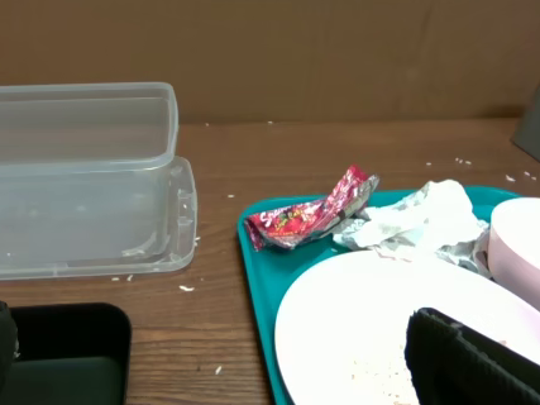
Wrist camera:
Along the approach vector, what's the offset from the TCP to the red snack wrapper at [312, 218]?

Estimated 9.5 inches.

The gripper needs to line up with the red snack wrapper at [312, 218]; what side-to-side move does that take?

About 3.5 inches to the right.

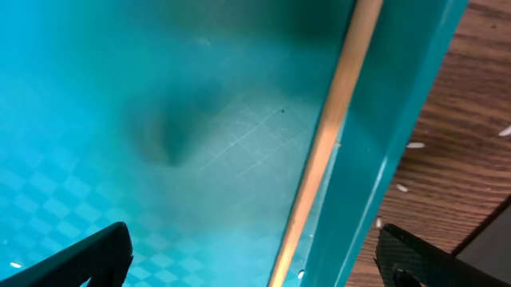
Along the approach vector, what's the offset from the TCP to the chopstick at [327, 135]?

Estimated 0.6 inches.

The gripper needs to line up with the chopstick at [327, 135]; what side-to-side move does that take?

About 1.1 inches to the right.

